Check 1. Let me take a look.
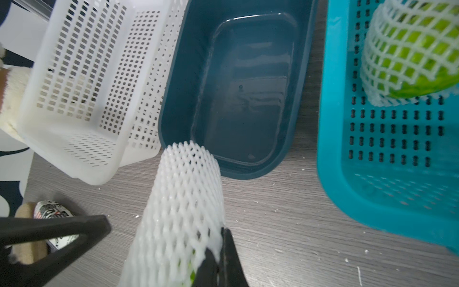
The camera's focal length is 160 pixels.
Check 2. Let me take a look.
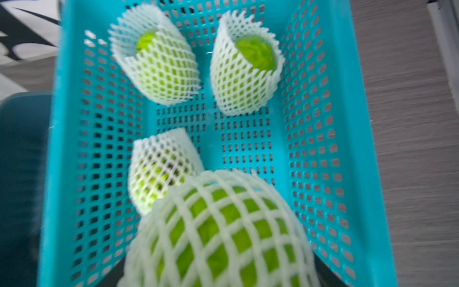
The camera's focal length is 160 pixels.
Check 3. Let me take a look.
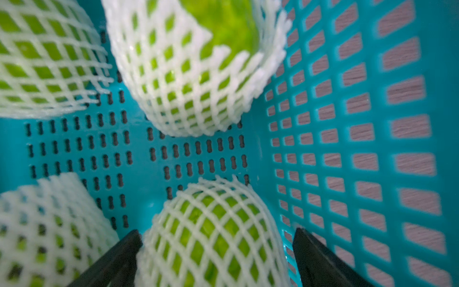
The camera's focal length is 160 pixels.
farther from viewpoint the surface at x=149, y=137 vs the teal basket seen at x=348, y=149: The surface at x=149, y=137.
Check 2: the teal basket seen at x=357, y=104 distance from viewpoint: 109 mm.
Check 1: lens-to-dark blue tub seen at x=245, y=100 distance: 241 mm.
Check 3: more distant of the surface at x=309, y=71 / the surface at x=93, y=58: The surface at x=93, y=58.
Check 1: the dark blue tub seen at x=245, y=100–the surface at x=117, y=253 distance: 343 mm.
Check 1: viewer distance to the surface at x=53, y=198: 397 mm.
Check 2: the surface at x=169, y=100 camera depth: 219 mm.
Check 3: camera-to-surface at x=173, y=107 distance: 77 mm.
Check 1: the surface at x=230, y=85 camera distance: 254 mm.
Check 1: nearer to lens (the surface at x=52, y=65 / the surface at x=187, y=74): The surface at x=187, y=74.
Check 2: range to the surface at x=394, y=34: 212 mm.
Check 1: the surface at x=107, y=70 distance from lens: 341 mm.
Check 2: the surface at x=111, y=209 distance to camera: 185 mm.
